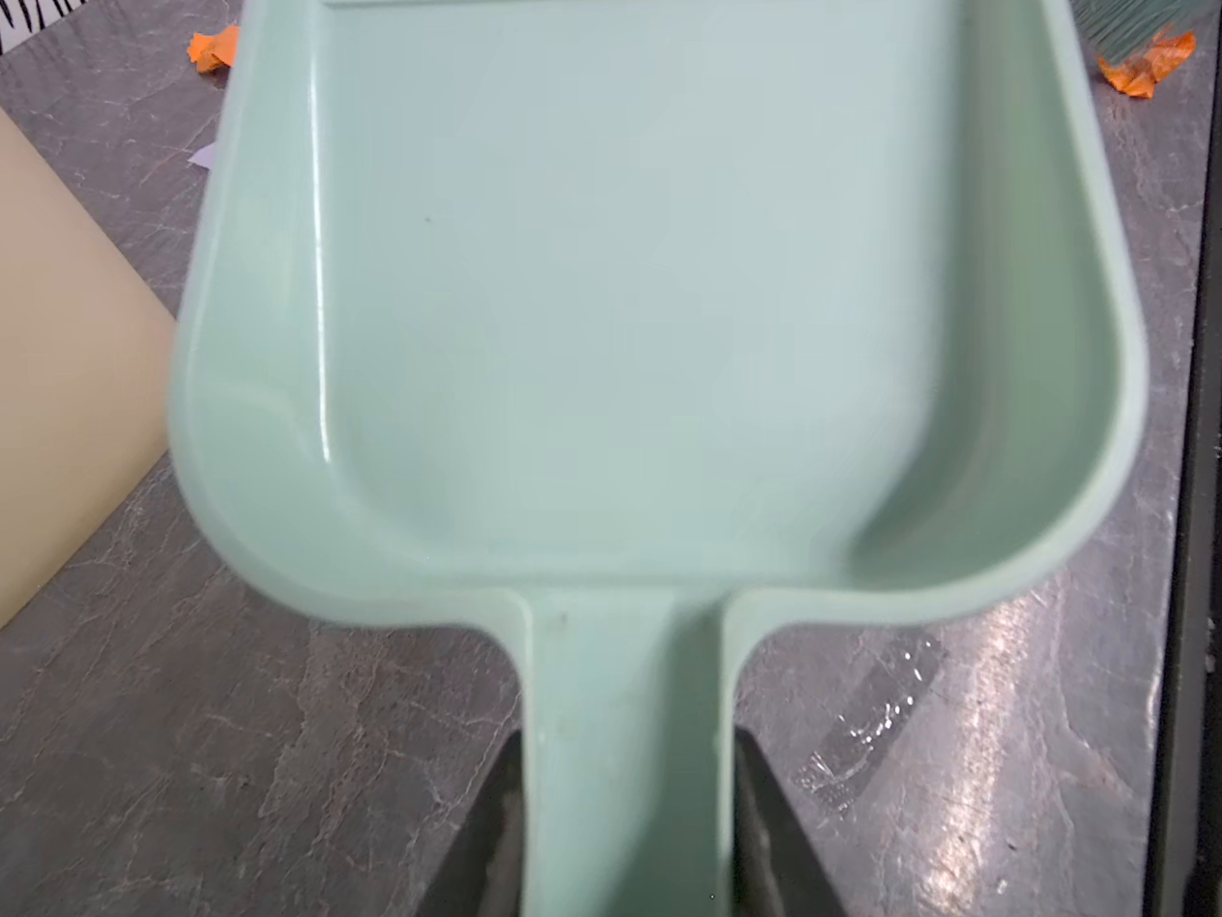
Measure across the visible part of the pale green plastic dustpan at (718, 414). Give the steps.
Actual span ≈ 13.0 cm
Opposite edges: (174, 452), (1145, 385)
Span in the image = √((1145 - 174)² + (452 - 385)²) = 973 px
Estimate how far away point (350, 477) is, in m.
0.119
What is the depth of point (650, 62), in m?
0.128
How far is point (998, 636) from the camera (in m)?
0.243
